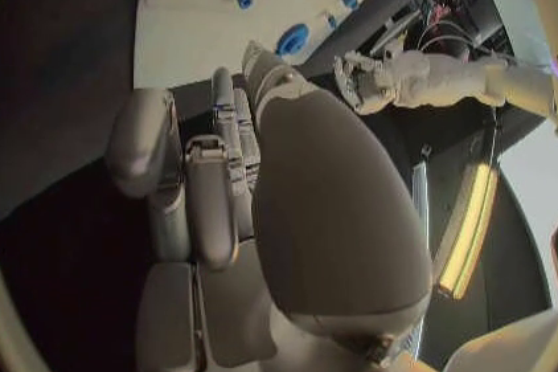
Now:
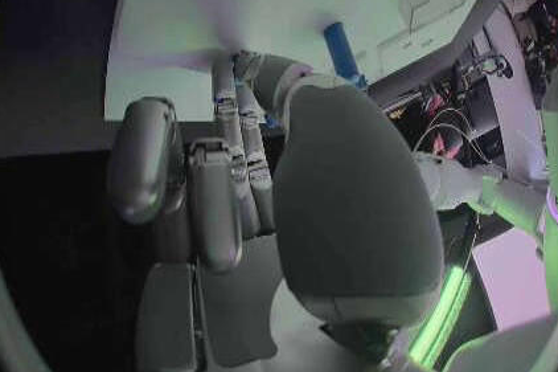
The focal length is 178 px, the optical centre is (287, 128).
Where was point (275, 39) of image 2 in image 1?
out of view
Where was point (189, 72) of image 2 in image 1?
[203, 13]
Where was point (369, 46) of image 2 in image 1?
out of view
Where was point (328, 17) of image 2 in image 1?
out of view
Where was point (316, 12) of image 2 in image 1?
out of view
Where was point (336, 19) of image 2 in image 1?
out of view
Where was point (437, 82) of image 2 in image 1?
out of view
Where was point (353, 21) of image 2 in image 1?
out of view
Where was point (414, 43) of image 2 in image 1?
out of view
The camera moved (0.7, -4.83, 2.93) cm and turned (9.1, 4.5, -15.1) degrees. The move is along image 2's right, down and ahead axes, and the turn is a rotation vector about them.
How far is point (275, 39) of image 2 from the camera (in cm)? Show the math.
In image 1: out of view, so can't triangulate
Estimated depth ≈ 12.7 cm
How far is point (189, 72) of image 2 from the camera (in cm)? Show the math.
In image 1: (203, 13)
Lens distortion: too large to triangulate
Estimated depth ≈ 12.2 cm
